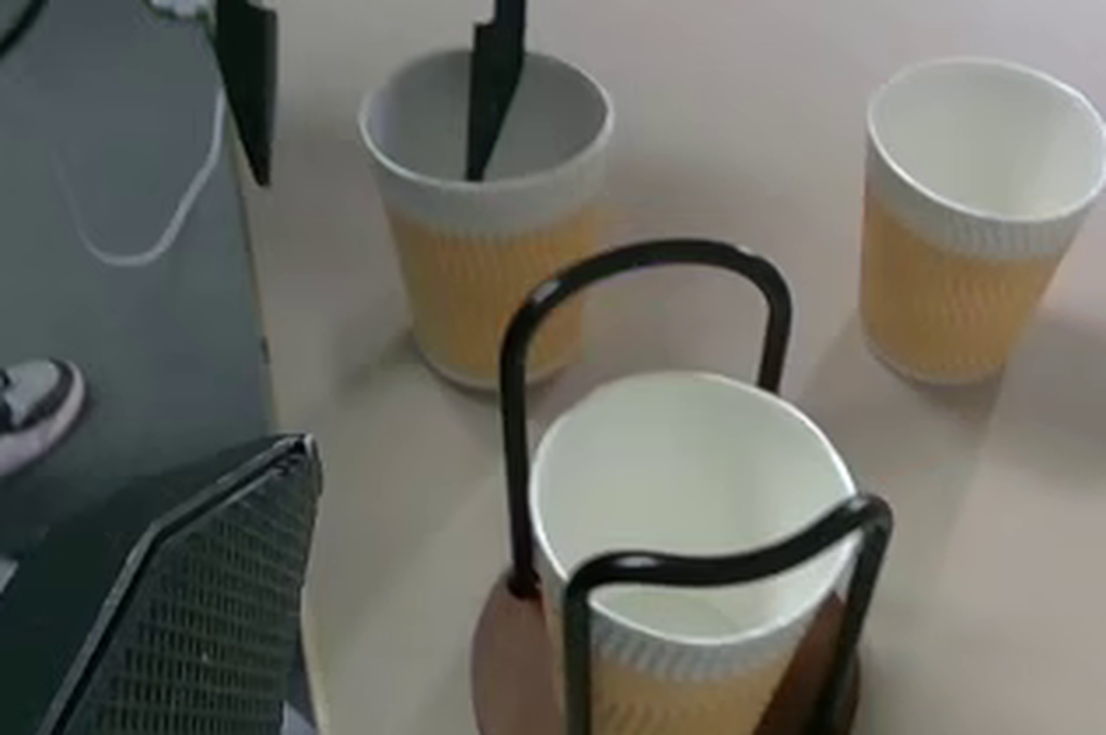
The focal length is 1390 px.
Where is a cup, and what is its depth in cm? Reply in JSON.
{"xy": [988, 152], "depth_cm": 44.0}
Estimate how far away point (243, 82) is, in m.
0.401
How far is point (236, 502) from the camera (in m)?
0.088
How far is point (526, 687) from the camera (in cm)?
36.6
